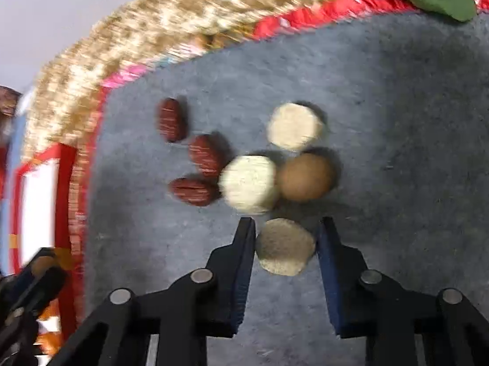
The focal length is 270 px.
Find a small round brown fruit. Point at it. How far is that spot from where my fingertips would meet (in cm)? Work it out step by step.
Where the fingertips would meet: at (286, 234), depth ≈ 12.9 cm
Small round brown fruit: at (305, 176), depth ≈ 12.1 cm
Forward = object depth − fingertip depth = 12.1 − 12.9 = -0.8 cm
Right of the fingertips ≈ 0.8 cm
Down from the fingertips ≈ -2.9 cm
Distance = √(forward² + right² + down²) = √((-0.8)² + 0.8² + (-2.9)²) = 3.1 cm
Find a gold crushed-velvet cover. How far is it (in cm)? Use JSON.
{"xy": [210, 7], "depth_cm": 19.2}
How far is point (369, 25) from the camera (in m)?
0.13
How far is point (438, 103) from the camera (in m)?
0.11
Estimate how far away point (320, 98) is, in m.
0.14
